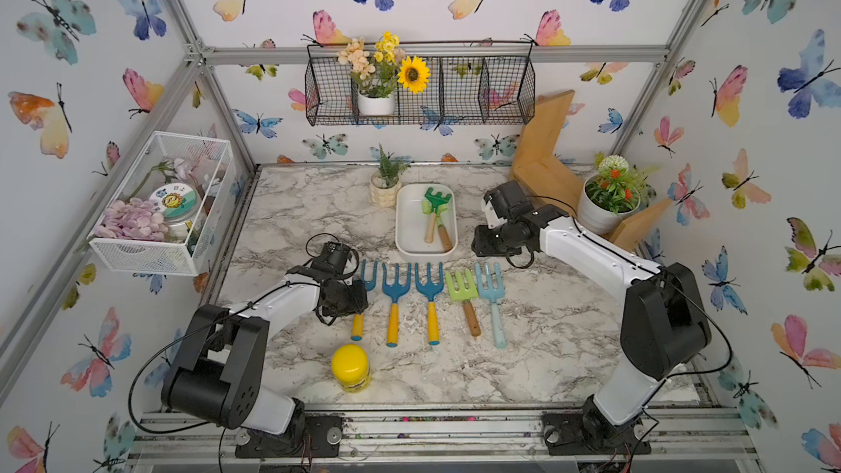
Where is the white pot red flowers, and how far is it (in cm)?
(615, 188), 83.7 cm
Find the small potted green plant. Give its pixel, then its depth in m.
(385, 183), 1.122 m
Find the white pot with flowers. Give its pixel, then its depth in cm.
(376, 74), 88.0 cm
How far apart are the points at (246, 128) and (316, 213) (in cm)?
34.6
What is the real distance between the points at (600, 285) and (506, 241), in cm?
22.4
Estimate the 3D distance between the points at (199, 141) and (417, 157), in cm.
68.0
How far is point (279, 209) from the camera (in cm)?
111.9
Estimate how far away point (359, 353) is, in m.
0.753
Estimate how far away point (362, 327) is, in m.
0.881
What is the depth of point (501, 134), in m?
1.189
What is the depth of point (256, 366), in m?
0.461
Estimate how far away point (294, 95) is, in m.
1.069
